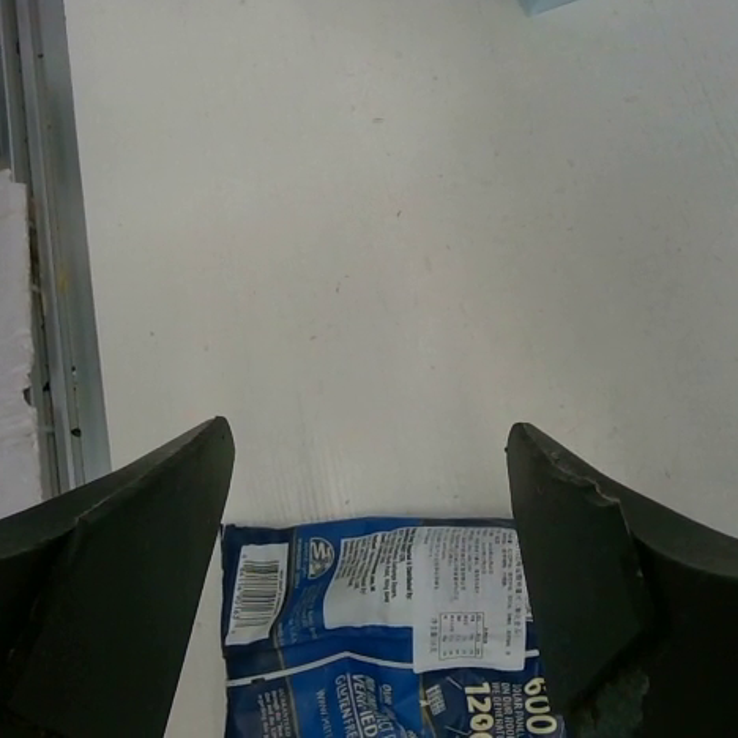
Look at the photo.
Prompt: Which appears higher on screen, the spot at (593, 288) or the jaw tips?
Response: the spot at (593, 288)

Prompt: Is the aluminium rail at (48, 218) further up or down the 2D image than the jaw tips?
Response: up

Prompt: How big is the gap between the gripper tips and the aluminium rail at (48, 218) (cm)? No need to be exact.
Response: 38 centimetres

